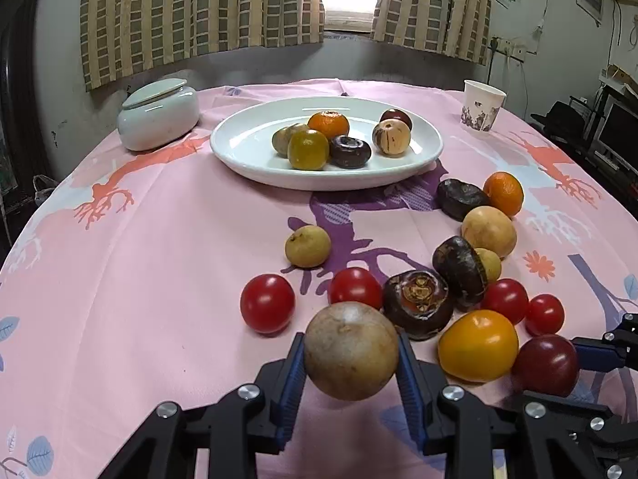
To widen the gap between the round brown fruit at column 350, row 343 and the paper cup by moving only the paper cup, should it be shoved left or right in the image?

Right.

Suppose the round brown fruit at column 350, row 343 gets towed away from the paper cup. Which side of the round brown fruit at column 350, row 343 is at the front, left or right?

Left.

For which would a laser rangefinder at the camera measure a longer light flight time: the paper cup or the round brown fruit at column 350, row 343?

The paper cup.

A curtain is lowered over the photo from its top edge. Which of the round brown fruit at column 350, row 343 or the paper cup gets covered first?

The paper cup.

